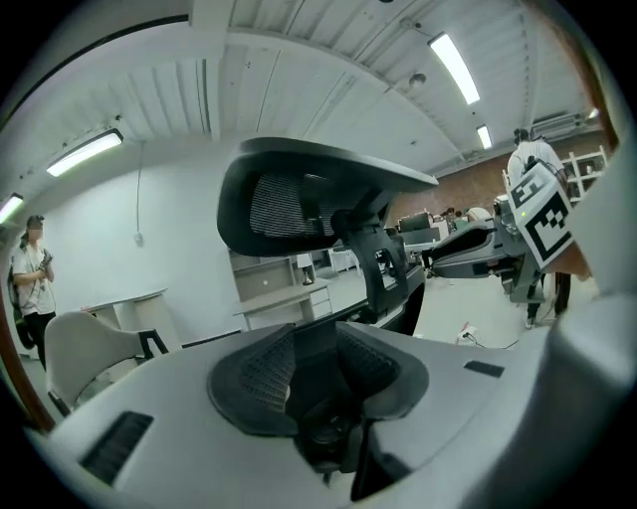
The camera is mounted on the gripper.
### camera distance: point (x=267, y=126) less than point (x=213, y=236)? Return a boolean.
False

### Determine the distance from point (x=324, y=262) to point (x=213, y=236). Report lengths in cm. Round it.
About 392cm.

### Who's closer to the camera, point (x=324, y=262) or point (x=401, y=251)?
Point (x=401, y=251).

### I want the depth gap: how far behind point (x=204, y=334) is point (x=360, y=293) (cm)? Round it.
About 152cm.

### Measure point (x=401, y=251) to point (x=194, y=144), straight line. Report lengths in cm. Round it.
About 316cm.

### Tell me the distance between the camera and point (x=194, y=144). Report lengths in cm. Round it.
About 125cm.

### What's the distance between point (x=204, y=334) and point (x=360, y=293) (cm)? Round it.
About 250cm.

